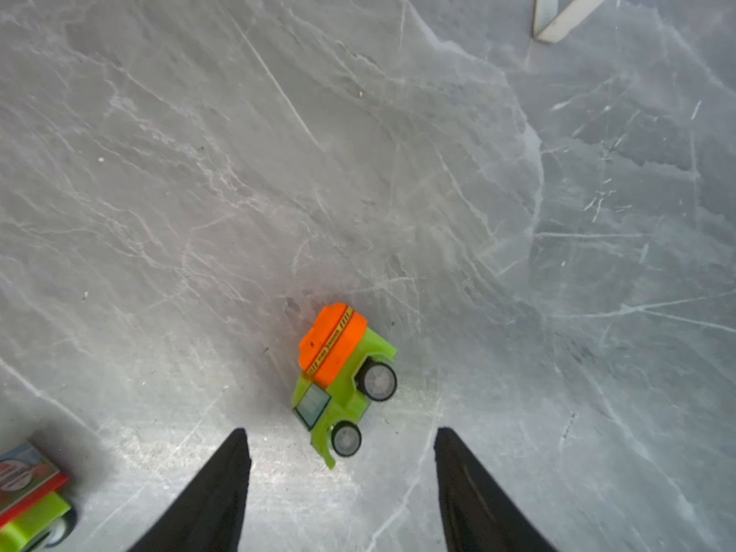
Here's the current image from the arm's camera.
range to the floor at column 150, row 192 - 123 mm
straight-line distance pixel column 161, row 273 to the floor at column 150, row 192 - 33 mm
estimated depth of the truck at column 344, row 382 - 118 mm
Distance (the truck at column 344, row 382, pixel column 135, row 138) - 128 mm
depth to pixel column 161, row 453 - 124 mm
